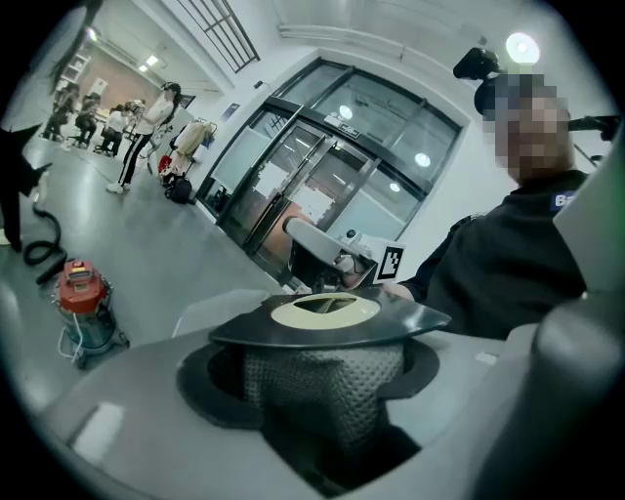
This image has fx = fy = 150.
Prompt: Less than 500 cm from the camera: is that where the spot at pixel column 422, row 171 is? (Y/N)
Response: Y

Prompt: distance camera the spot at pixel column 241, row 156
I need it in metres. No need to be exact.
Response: That's 2.35 m.

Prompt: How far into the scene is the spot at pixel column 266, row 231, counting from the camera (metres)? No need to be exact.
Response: The camera is 2.26 m from the spot at pixel column 266, row 231.

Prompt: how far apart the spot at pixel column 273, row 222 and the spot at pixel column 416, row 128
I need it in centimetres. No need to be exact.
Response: It comes to 300 cm.

